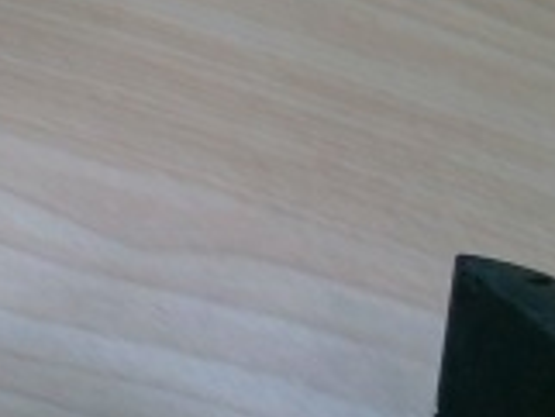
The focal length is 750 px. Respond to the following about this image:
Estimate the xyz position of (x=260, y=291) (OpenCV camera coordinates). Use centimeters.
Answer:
(-0.4, 1.5, 14.0)

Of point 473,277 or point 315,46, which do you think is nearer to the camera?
point 473,277

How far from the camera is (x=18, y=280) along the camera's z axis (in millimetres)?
132

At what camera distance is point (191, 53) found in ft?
0.567

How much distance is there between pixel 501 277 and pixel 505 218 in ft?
0.224

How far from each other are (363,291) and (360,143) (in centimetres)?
3.6

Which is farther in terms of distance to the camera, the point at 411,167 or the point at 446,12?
the point at 446,12

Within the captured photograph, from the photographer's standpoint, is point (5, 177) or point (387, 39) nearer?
point (5, 177)

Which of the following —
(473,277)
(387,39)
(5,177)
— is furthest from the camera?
(387,39)

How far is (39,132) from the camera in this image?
0.500ft

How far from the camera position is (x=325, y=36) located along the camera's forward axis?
0.183 metres

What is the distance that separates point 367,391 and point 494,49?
9.5 centimetres

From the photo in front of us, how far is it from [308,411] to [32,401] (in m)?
0.047

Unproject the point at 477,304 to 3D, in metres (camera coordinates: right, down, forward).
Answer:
(0.023, 0.012, 0.094)

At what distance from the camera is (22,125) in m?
0.152

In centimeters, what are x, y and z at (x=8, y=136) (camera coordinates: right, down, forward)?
(-5.6, -1.5, 15.1)

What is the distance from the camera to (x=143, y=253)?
0.140m

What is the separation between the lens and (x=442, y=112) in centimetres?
17.4

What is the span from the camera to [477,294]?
0.094m

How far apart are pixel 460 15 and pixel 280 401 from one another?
0.111 meters

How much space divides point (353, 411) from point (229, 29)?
0.094m

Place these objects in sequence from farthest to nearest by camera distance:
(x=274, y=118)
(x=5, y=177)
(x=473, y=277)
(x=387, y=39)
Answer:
(x=387, y=39) > (x=274, y=118) > (x=5, y=177) > (x=473, y=277)

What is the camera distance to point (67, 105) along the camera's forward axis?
158mm
